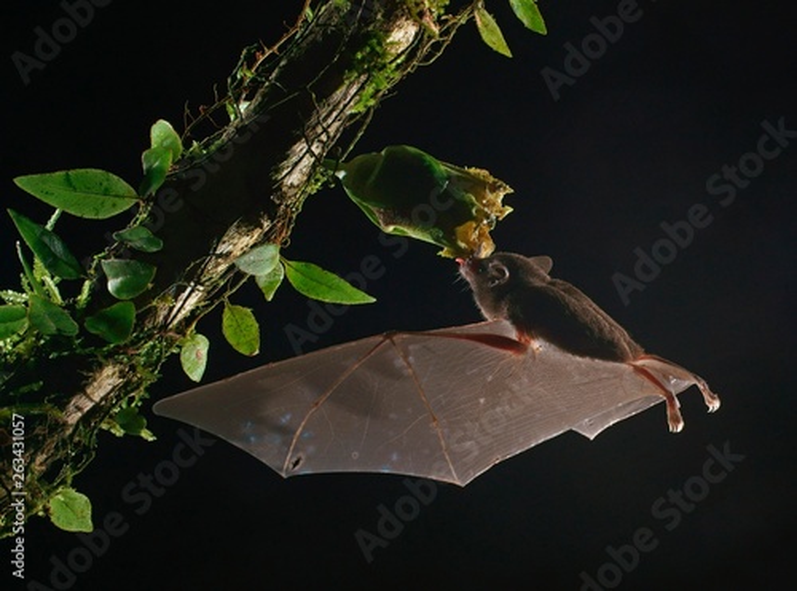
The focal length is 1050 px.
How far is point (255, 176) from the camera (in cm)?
23.6
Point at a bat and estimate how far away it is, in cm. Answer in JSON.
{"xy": [447, 387], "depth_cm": 35.7}
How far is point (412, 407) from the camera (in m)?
0.356
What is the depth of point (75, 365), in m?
0.236
